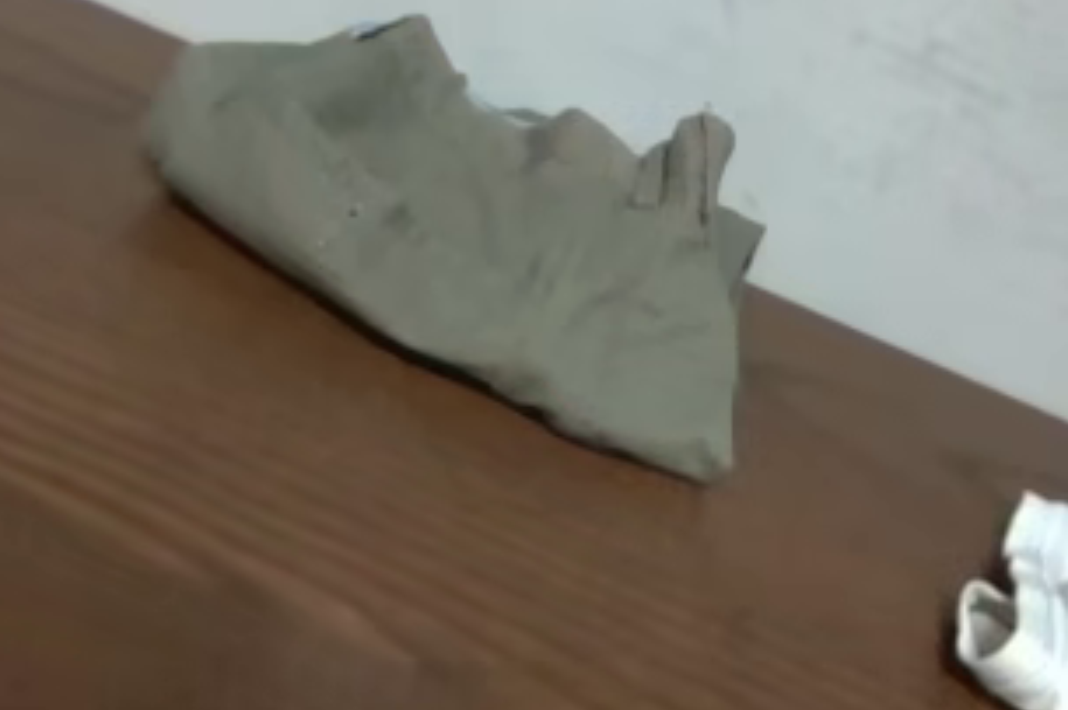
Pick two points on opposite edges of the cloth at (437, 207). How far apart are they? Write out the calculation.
Real size ≈ 24.9 cm
Edge pixels: (152, 112), (733, 307)
Apparent size = √((733 - 152)² + (307 - 112)²) = 613 px
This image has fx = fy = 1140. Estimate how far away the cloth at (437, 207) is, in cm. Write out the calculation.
Depth = focal length · real size / apparent size = 1140 · 24.9 / 613 = 46.3 cm
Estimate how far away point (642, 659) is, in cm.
36.1
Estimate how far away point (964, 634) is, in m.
0.422
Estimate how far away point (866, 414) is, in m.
0.558
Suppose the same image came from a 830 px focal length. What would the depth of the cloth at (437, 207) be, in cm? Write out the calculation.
Depth = focal length · real size / apparent size = 830 · 24.9 / 613 = 33.7 cm
